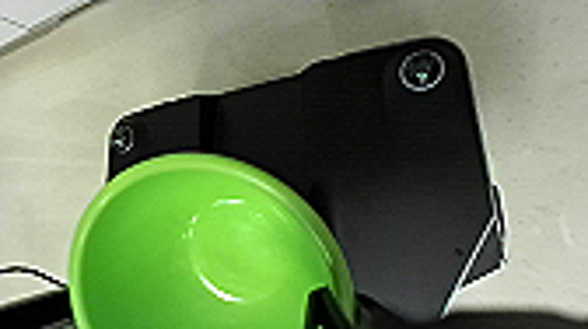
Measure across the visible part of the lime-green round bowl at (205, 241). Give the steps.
Actual span ≈ 12.7 cm
Edges: (75, 241), (330, 241)
Span in pixels = 330 - 75 = 255 px
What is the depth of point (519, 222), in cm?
60.1
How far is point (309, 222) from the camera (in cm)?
15.8
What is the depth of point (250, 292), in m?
0.175
